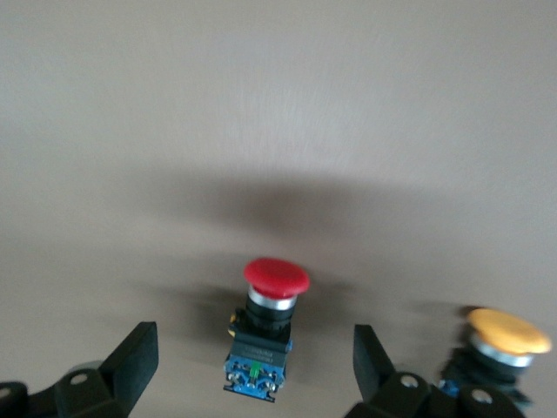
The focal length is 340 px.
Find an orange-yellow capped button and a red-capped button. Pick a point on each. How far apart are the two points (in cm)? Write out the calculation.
Orange-yellow capped button: pixel (501, 339), depth ≈ 18.8 cm
Red-capped button: pixel (267, 325), depth ≈ 19.4 cm
Difference in the image plane ≈ 13.2 cm
Depth difference = 19.4 − 18.8 = 0.6 cm
Total distance = √(difference in the image plane² + depth difference²) = √(13.2² + 0.6²) = 13.2 cm
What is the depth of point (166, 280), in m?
0.22
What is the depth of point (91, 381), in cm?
10.5
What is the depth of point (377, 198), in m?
0.21
